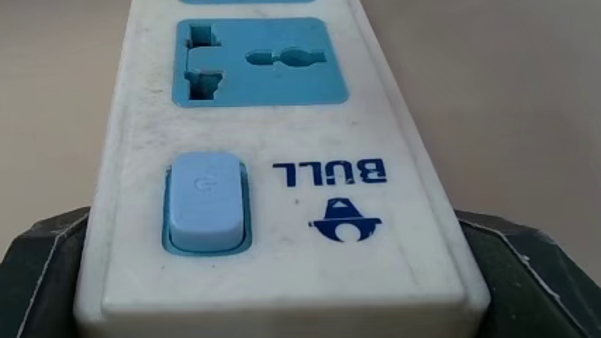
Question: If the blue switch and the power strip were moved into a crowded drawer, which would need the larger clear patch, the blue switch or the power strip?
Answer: The power strip

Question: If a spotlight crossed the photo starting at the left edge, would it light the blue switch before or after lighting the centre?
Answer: Before

